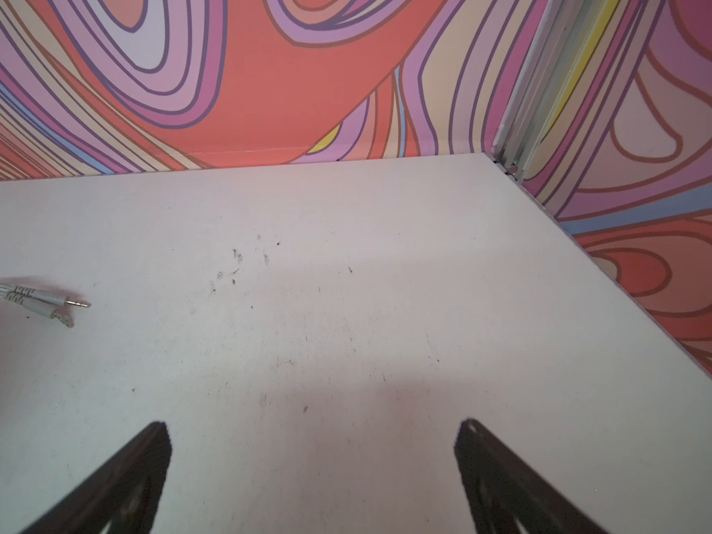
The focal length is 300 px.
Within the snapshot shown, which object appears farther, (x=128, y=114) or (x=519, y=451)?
(x=128, y=114)

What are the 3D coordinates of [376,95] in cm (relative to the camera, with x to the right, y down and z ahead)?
(2.2, -19.9, 37.7)

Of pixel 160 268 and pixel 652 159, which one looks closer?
pixel 160 268

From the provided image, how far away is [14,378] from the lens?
163 mm

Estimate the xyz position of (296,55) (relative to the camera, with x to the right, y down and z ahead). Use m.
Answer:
(-0.070, -0.225, 0.334)

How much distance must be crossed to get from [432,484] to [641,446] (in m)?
0.12

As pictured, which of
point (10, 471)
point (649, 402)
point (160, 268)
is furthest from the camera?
point (160, 268)

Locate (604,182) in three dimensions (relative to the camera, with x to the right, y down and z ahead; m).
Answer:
(0.247, -0.080, 0.344)

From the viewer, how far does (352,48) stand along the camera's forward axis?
0.34 meters

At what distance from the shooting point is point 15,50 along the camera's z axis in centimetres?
27.3

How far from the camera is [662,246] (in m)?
0.30

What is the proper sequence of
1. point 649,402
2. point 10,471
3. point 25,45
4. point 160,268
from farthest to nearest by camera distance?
point 25,45 → point 160,268 → point 649,402 → point 10,471

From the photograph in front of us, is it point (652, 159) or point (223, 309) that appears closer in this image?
point (223, 309)

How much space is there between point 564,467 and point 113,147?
51.8 centimetres

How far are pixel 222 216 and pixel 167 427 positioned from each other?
19.1cm

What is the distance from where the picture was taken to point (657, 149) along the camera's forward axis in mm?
298

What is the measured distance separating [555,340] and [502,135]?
307mm

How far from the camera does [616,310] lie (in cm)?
24.8

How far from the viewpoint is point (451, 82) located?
1.264 feet

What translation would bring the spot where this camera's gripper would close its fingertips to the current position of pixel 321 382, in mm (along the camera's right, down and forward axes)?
(-7, 17, 93)

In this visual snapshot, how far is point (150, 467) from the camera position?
73mm

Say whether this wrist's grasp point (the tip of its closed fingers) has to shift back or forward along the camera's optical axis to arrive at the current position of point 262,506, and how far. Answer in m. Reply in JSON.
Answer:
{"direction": "forward", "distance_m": 0.048}

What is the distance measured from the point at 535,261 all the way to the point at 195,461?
0.28 meters

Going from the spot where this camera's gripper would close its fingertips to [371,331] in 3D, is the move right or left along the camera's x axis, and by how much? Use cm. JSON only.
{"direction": "right", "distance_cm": 2.4}

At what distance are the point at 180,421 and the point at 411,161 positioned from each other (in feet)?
1.15

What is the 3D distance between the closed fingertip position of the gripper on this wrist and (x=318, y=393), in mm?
91

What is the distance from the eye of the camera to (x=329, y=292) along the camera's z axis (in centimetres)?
23.6
